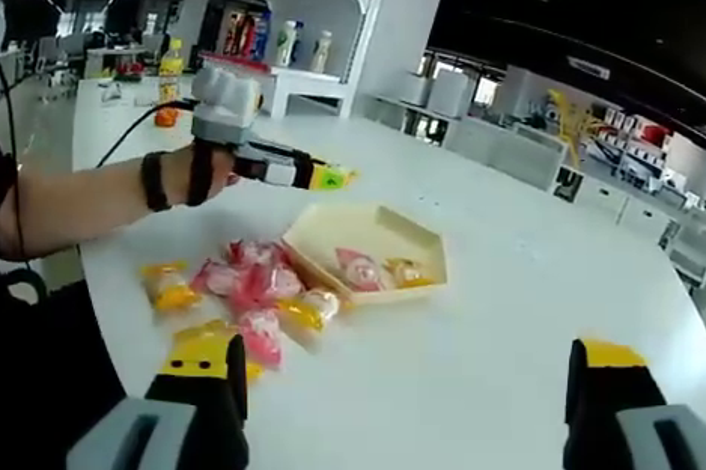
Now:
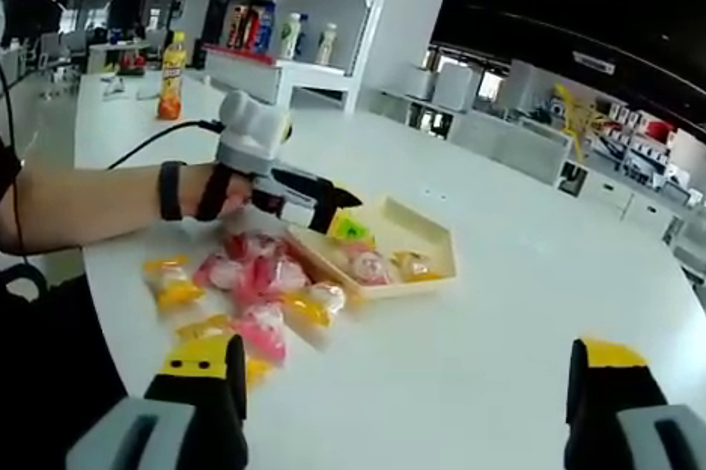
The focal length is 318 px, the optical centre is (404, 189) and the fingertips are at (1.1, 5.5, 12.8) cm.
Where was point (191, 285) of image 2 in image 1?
[189, 290]
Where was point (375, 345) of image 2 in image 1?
[368, 350]
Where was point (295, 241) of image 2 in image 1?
[290, 249]
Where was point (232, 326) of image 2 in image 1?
[230, 329]
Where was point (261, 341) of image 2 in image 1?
[257, 346]
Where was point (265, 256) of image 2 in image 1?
[261, 264]
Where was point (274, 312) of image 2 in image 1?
[269, 318]
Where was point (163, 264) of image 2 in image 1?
[161, 269]
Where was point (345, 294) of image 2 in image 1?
[338, 300]
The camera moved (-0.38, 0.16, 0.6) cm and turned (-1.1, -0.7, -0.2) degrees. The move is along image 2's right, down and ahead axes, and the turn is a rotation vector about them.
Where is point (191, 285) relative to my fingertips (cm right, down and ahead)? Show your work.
Match in image 1: (189, 290)
Lens distortion: too large to triangulate
Estimated depth ≈ 22.1 cm
Right of the camera ≈ -18.5 cm
Down from the camera ≈ 8.3 cm
From the fingertips = (right, down, depth) - fingertips = (-18.5, 8.3, 22.1) - (1.1, 5.5, 12.8) = (-19.6, 2.8, 9.3) cm
Between the fingers? no
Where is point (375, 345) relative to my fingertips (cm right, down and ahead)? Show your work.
Match in image 1: (368, 350)
Lens distortion: too large to triangulate
Estimated depth ≈ 25.7 cm
Right of the camera ≈ -2.6 cm
Down from the camera ≈ 13.9 cm
From the fingertips = (right, down, depth) - fingertips = (-2.6, 13.9, 25.7) - (1.1, 5.5, 12.8) = (-3.7, 8.4, 12.9) cm
Between the fingers? no
